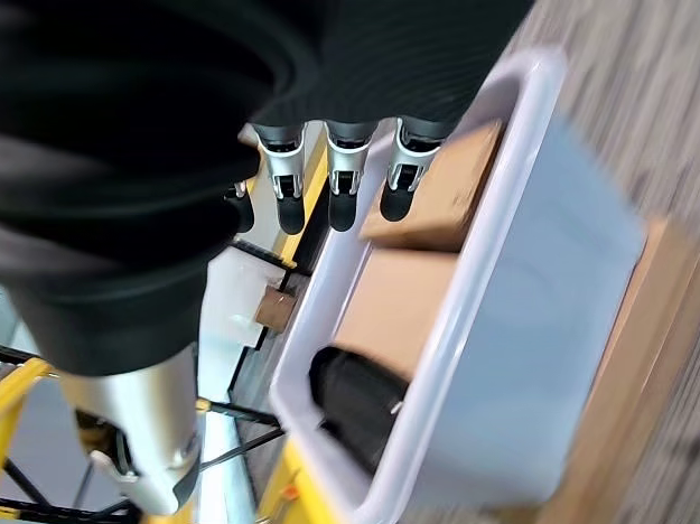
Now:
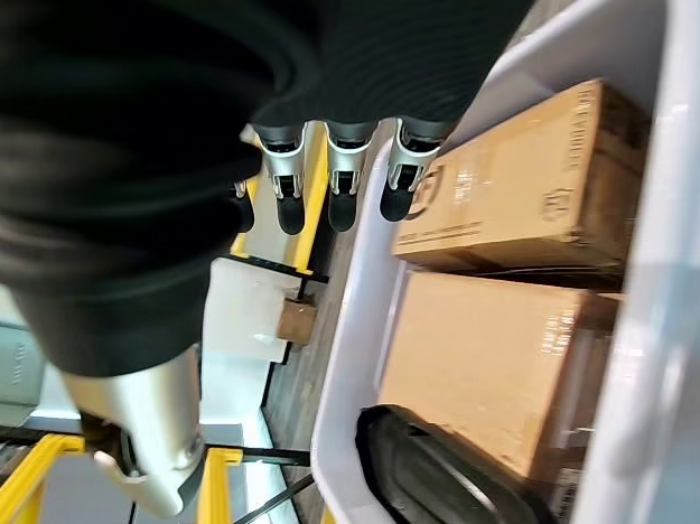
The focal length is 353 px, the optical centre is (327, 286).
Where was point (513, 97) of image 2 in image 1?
hidden
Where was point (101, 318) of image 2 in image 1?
on the gripper
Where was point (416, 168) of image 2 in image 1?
on the gripper
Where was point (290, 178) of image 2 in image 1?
on the gripper
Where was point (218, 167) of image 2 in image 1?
on the gripper
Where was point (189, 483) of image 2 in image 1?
on the gripper
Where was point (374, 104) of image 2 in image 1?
on the gripper
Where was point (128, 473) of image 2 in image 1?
on the gripper
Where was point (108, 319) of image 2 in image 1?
on the gripper
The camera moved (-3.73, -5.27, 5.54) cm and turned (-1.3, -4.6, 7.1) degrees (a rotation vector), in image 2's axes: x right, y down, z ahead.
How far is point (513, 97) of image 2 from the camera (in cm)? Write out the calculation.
Match in image 1: hidden, so can't triangulate
Depth by eye ≈ 33.1 cm
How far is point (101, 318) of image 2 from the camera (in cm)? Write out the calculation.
Match in image 1: it moves with the camera, so can't triangulate
Depth by eye ≈ 5.6 cm
